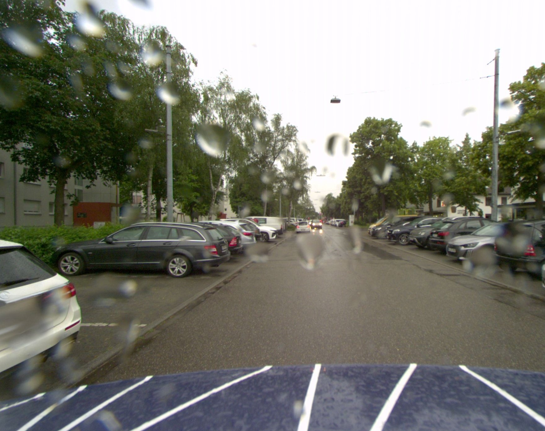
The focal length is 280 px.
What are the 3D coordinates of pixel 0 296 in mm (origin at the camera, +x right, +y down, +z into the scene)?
(-2271, 697, 2820)

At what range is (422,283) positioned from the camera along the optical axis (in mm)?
6964

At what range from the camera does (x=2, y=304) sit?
8.90 ft

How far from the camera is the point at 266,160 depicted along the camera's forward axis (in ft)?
120

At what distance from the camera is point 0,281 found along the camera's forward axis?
3.01m

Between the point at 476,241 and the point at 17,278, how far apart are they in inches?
442

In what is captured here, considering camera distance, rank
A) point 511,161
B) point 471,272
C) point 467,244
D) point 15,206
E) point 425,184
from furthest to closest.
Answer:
point 425,184 > point 15,206 > point 511,161 > point 467,244 > point 471,272

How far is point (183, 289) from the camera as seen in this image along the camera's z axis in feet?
23.7

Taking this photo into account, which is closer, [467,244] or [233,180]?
[467,244]

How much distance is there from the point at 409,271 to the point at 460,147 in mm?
23425

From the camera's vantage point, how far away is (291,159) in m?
44.7

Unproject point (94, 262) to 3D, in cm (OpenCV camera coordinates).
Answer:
(-449, 124, 819)

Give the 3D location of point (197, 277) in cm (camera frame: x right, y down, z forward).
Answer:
(-209, 183, 869)

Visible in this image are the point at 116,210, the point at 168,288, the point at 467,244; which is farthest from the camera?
the point at 116,210

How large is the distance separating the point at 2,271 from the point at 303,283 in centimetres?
571

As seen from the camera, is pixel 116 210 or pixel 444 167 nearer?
pixel 444 167

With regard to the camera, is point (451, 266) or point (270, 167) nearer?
point (451, 266)

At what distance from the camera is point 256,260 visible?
477 inches

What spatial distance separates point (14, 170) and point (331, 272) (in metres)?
28.7

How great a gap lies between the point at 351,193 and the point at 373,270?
146ft

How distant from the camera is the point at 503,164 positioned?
14.8m

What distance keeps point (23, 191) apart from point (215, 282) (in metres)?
26.9

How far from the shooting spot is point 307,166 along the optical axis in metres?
47.6
